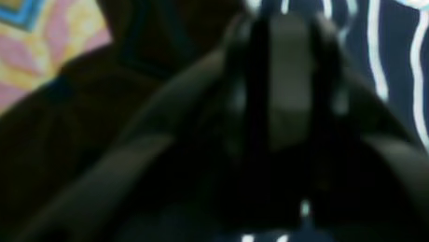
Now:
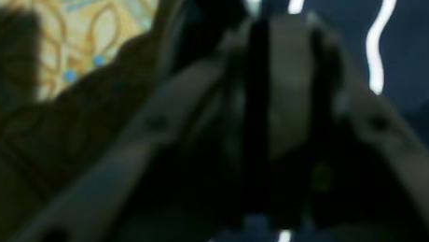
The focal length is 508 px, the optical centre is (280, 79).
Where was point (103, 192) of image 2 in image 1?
on the gripper
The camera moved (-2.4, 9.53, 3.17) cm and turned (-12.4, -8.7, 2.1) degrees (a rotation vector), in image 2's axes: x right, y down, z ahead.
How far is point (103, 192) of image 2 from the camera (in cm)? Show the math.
In image 1: it moves with the camera, so can't triangulate
Depth by eye ~ 7.2 cm
